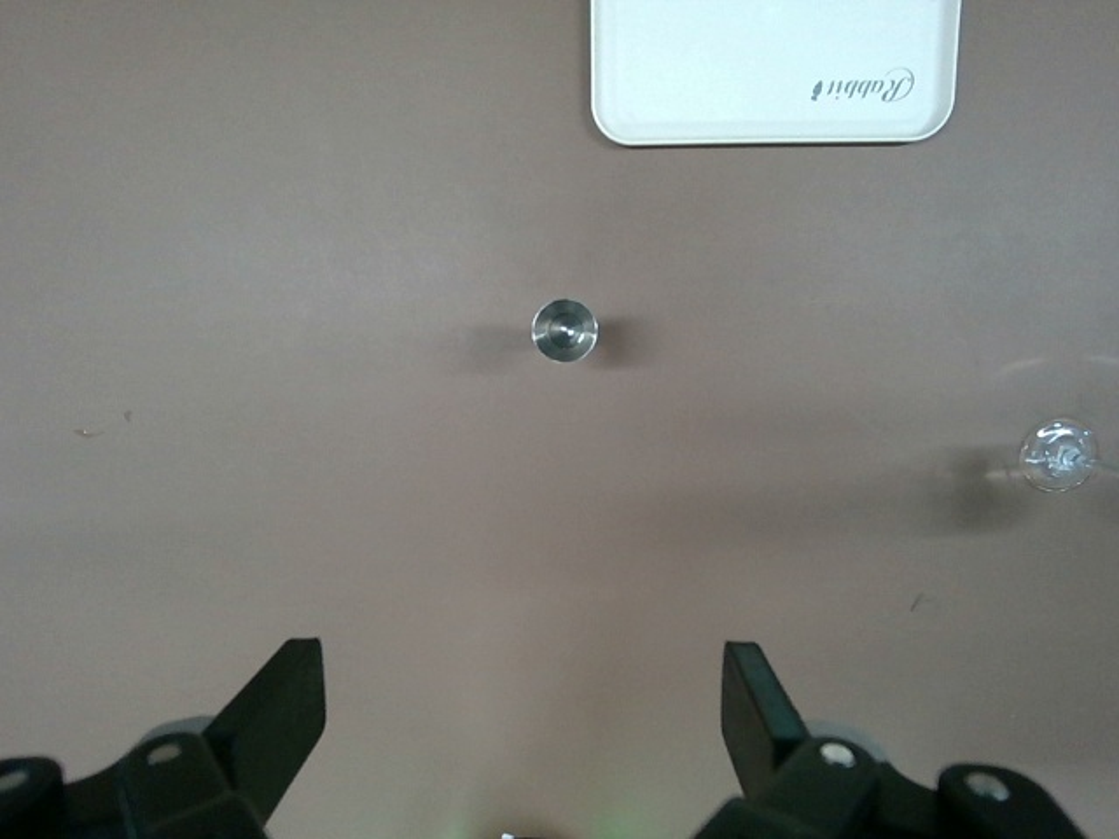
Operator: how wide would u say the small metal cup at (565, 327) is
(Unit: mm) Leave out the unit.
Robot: 58
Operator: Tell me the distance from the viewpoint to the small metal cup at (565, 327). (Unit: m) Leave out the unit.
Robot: 0.606
